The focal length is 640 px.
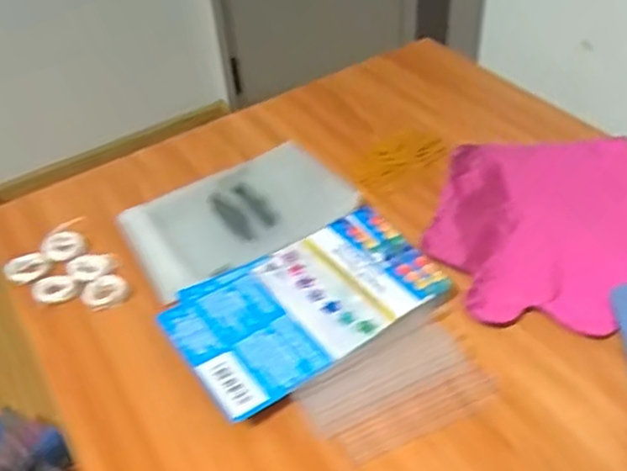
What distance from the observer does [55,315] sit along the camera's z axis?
1.717 ft

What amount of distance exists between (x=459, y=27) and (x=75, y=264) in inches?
27.97

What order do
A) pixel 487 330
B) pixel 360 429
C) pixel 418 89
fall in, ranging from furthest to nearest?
pixel 418 89, pixel 487 330, pixel 360 429

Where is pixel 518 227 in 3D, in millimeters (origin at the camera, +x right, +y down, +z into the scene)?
(176, -7, 554)

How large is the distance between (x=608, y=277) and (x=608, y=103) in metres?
0.723

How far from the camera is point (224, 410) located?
431 millimetres

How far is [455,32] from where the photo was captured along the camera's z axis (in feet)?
3.297

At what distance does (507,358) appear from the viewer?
463 millimetres

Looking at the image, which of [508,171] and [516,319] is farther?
[508,171]

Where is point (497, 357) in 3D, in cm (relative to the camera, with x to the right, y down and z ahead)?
(13.2, 8.8, 46.3)

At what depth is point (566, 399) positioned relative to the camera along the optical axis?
0.434m

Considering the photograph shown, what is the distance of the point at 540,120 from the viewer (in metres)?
0.749

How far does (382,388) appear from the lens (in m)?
0.441

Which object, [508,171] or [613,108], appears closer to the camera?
[508,171]

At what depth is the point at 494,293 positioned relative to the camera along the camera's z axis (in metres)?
0.500

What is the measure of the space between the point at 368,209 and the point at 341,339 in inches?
5.49

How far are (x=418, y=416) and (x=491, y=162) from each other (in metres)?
0.286

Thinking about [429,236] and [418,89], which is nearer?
[429,236]

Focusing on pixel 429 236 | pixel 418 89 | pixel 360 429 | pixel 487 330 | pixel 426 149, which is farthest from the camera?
pixel 418 89

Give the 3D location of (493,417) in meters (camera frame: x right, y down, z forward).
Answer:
(0.120, 0.121, 0.429)

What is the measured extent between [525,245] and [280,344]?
226 millimetres

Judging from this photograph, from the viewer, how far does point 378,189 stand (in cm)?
61.7

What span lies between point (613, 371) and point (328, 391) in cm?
19.9
